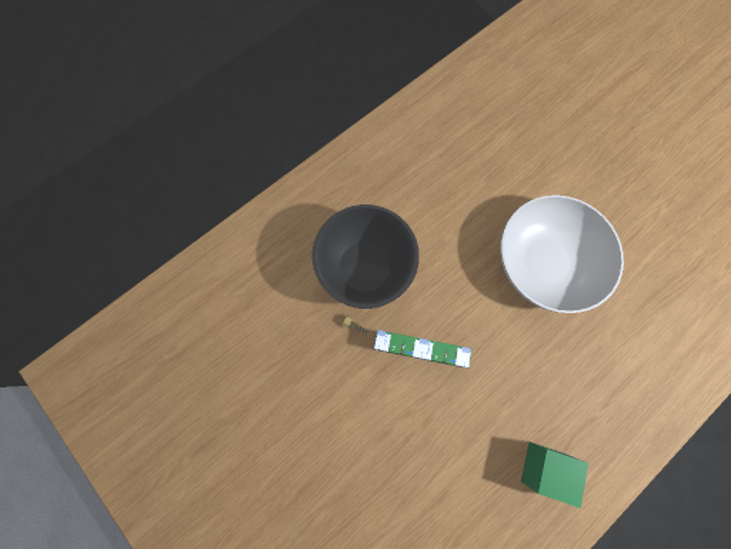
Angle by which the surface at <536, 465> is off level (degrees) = 89
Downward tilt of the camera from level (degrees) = 77
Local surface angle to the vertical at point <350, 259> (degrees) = 89
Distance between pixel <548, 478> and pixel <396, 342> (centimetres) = 24.5
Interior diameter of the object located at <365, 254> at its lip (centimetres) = 13.2
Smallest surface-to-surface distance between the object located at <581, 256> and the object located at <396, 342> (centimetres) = 10.2
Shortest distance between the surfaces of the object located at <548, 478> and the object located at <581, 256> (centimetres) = 17.4
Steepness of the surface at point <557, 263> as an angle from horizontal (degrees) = 0
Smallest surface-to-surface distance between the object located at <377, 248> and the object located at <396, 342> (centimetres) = 3.1
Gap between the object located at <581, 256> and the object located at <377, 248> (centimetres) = 12.0
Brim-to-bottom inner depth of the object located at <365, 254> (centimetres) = 6.5
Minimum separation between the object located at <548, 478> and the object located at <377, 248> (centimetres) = 26.0
